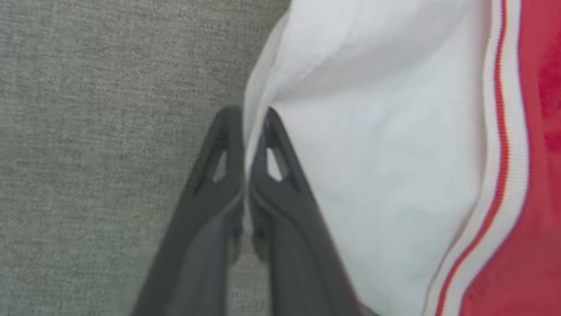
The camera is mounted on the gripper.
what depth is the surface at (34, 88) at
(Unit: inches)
It's roughly 5.2 in from the lens.
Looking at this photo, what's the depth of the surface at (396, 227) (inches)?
The camera is 6.1 in from the surface at (396, 227).
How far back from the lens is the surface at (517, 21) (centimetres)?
Roughly 16.5 cm.
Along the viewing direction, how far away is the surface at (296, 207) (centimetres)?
Close to 7.9 cm.
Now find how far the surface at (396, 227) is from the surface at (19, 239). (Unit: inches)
Looks like 4.5 in.
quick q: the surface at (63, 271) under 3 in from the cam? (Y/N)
N
